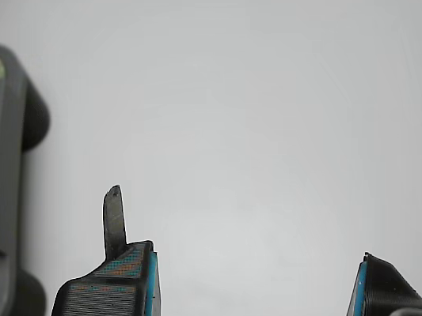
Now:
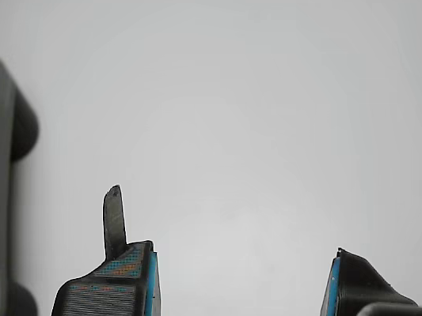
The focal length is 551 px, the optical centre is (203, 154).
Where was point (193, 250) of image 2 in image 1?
[200, 240]
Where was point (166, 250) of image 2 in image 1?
[174, 240]
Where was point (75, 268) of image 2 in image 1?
[80, 259]
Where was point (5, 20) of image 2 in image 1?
[17, 13]
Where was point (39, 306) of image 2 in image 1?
[48, 294]
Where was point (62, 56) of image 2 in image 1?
[74, 48]
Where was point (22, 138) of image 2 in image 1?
[34, 128]
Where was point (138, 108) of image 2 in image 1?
[148, 100]
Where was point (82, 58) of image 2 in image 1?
[93, 51]
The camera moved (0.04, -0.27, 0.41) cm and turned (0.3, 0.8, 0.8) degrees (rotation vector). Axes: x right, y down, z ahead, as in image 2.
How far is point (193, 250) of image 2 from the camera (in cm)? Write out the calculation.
Same point in image 1: (200, 240)
Lens distortion: small
Without the rotation = (200, 240) rotated by (-0.3, -0.8, -0.8) degrees = (194, 243)
Shift in y = 243 - 250 = -7 px, too small to triangulate
Depth by eye ≈ 27.4 cm
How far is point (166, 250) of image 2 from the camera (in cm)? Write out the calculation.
Same point in image 1: (174, 240)
Lens distortion: small
Without the rotation = (174, 240) rotated by (-0.3, -0.8, -0.8) degrees = (167, 243)
Shift in y = 243 - 250 = -7 px, too small to triangulate
Depth by eye ≈ 27.5 cm
